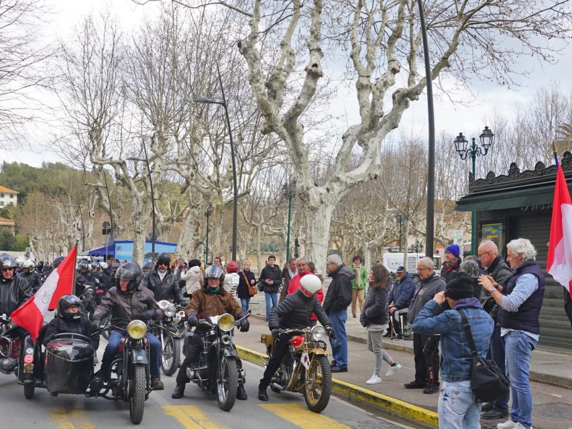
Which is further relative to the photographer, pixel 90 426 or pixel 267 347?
pixel 267 347

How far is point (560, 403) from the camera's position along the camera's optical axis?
860 cm

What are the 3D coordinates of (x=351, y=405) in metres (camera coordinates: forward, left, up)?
(9.17, -0.81, -2.39)

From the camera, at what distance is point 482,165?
136 feet

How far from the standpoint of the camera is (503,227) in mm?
14432

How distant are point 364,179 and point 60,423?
12.6 metres

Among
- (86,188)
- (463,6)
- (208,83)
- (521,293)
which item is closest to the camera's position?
(521,293)

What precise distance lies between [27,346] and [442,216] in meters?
45.1

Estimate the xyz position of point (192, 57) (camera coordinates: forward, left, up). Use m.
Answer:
(32.73, 4.22, 7.12)

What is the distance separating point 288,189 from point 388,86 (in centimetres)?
2309

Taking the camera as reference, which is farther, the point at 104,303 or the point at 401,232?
the point at 401,232

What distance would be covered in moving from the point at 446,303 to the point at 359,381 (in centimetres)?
443

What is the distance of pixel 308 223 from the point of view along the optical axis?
1868 centimetres

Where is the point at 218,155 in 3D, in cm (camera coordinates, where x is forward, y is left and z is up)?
(3469, 322, 281)

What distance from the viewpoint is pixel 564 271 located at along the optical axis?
633 centimetres

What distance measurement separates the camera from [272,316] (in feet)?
28.4

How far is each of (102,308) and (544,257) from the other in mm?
8805

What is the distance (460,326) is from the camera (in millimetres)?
5520

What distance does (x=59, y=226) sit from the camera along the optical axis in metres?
76.1

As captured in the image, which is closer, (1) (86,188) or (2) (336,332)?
(2) (336,332)

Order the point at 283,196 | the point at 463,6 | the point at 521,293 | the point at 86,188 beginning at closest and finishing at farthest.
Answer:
the point at 521,293, the point at 463,6, the point at 283,196, the point at 86,188

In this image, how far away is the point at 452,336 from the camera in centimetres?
554

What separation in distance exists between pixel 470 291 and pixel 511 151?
35769 millimetres
